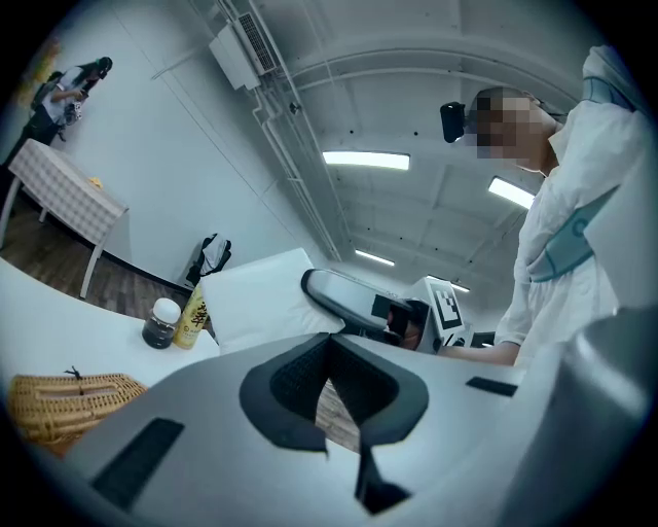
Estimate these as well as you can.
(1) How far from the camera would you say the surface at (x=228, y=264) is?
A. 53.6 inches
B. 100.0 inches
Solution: B
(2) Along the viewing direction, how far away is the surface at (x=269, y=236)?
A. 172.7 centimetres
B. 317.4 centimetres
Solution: B
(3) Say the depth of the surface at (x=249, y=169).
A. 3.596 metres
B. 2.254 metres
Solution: B
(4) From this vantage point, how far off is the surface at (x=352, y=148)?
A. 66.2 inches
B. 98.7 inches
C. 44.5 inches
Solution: B
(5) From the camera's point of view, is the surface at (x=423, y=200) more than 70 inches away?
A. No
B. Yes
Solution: B
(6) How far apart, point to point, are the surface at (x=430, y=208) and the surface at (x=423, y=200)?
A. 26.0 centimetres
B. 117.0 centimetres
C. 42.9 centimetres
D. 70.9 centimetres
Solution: A
